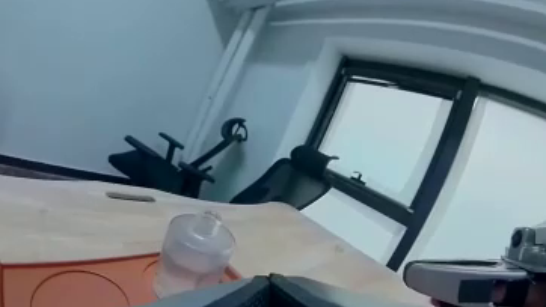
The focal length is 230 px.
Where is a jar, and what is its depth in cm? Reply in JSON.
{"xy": [196, 250], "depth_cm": 18.2}
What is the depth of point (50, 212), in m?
0.303
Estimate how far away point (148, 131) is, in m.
1.936
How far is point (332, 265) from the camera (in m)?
0.585
